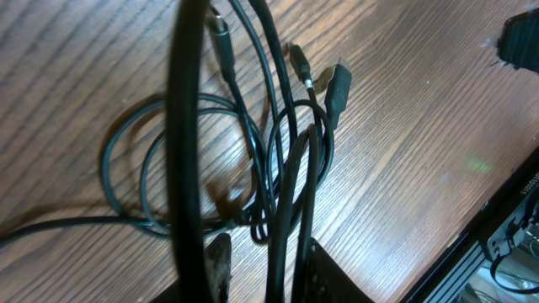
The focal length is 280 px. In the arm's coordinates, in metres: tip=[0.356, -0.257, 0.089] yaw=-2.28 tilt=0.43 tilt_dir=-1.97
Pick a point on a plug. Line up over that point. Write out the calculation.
Plug: at (339, 83)
Spot straight below the gripper: (210, 159)
Error right in the picture: about 0.084 m
Error up in the picture: about 0.047 m
Picture right, in the arm's axes = (cos(yaw), sin(yaw)) = (cos(-2.28), sin(-2.28)) = (-0.651, -0.759)
Picture up, in the arm's axes = (-sin(yaw), cos(yaw)) = (0.759, -0.651)
Move = error right * picture right + error up * picture up = 0.084 * (-0.651, -0.759) + 0.047 * (0.759, -0.651) = (-0.019, -0.094) m
Target = tip + move = (0.356, -0.257) + (-0.019, -0.094) = (0.337, -0.351) m
Distance to move = sqrt((-0.019)^2 + (-0.094)^2) = 0.096 m
Lined up to begin with (within 0.02 m)? 0.096 >= 0.02, so no
